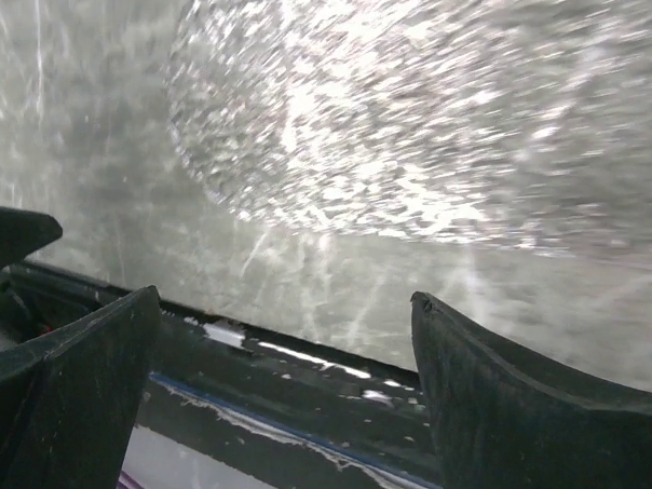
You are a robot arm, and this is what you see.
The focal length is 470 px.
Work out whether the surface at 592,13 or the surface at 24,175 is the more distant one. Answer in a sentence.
The surface at 24,175 is the farther one.
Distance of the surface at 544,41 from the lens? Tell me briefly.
16.6 cm, roughly.
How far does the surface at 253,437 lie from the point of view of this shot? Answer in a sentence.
The surface at 253,437 sits about 31.2 cm away.
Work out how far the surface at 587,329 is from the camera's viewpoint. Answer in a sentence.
It's 19.5 cm away.
